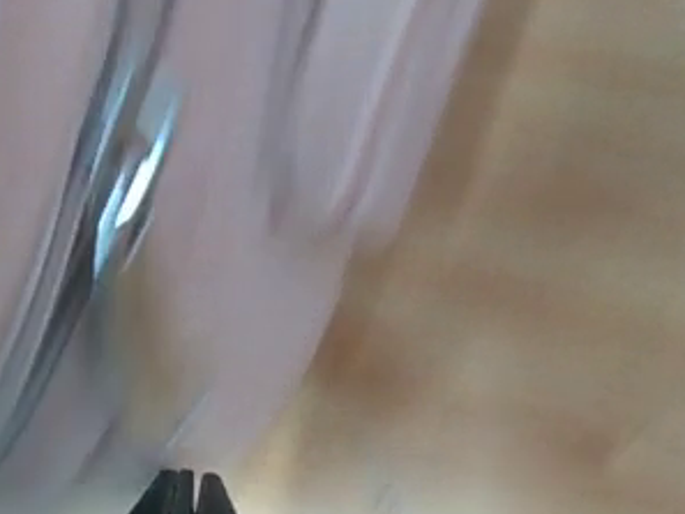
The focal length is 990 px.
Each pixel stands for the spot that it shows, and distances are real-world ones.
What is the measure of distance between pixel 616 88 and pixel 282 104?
6.4 cm

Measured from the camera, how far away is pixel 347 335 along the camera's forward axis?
0.214 metres

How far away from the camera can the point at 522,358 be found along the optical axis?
19.9 cm

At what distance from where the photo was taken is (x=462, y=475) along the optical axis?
7.86 inches

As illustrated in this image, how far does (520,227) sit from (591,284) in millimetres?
18

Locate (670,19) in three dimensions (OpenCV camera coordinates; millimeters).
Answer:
(60, -43, 198)

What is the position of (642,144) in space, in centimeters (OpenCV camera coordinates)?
(5.5, -2.0, 19.6)

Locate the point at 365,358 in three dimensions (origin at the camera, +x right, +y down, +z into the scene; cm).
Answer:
(0.4, 2.2, 21.1)

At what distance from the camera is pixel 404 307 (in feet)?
0.688

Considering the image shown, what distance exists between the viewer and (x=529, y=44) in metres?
0.208

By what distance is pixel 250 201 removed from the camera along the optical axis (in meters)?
0.187

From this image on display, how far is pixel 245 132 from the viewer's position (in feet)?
0.594

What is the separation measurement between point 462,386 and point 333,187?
1.87 inches

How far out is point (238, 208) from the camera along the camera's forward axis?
0.609 ft

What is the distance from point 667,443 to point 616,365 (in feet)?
0.055

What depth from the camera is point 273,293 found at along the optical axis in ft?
0.653
